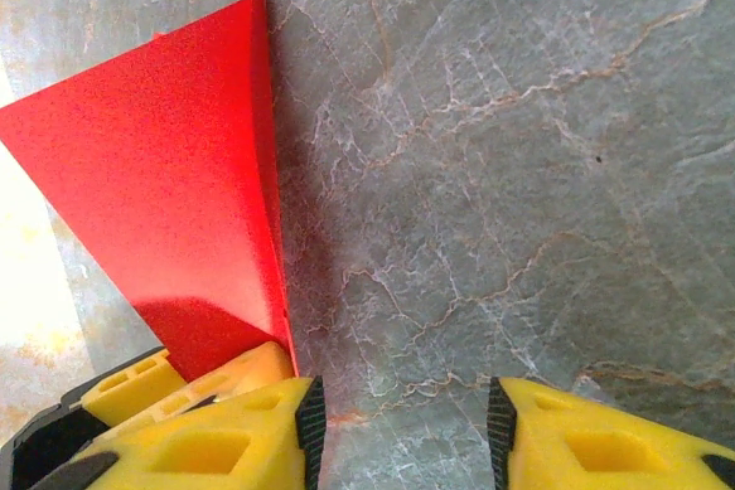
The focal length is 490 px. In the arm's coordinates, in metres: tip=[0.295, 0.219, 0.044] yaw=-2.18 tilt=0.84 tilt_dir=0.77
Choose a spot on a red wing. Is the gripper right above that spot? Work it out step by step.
Red wing: pixel (174, 195)
Spot straight below the gripper: (497, 347)
Offset right in the picture ≈ -0.113 m
Offset up in the picture ≈ 0.019 m
Picture right, in the arm's axes = (cos(yaw), sin(yaw)) = (cos(-2.18), sin(-2.18)) = (-0.572, -0.820)
Picture up, in the arm's axes = (-sin(yaw), cos(yaw)) = (0.820, -0.572)
Move = offset right × picture right + offset up × picture up = -0.113 × (-0.572, -0.820) + 0.019 × (0.820, -0.572) = (0.080, 0.082) m
New position = tip + move = (0.295, 0.219) + (0.080, 0.082) = (0.375, 0.301) m
Distance to move = √(0.080² + 0.082²) = 0.115 m
Lined up (within 0.02 m)? 0.115 ≥ 0.02, so no
